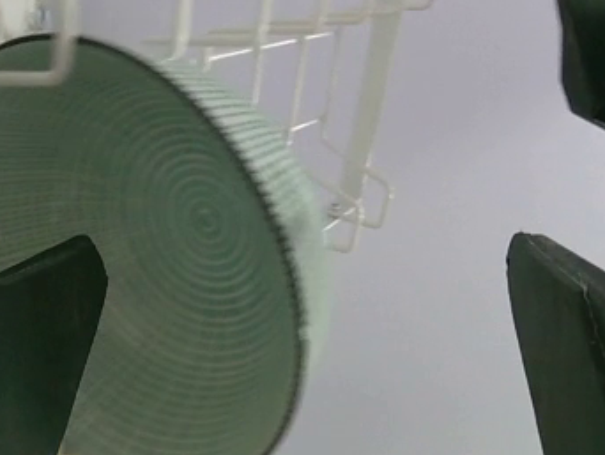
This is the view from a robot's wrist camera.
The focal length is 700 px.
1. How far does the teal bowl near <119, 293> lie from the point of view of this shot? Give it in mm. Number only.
170
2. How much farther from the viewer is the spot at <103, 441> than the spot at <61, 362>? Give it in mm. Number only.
45
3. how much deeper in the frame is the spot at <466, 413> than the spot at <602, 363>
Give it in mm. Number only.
697
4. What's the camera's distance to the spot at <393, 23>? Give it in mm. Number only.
354
